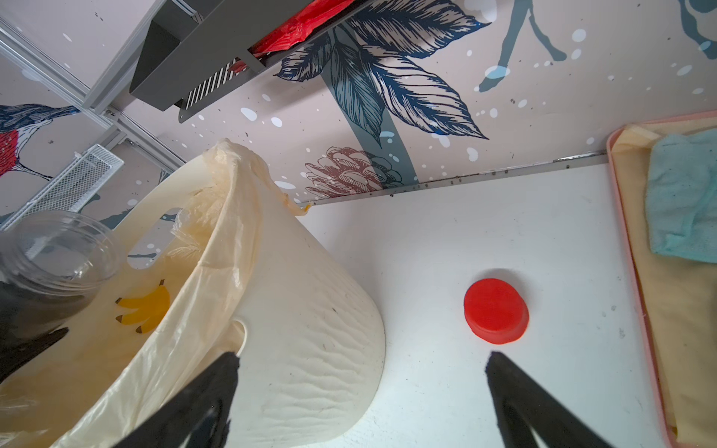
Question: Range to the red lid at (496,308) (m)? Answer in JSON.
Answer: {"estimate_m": 0.301}

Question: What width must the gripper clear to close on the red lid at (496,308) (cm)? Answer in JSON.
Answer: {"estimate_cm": 6.7}

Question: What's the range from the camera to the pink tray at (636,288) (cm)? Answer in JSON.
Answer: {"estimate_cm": 26.3}

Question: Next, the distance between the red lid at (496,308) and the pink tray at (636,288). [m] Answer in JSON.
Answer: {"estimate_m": 0.135}

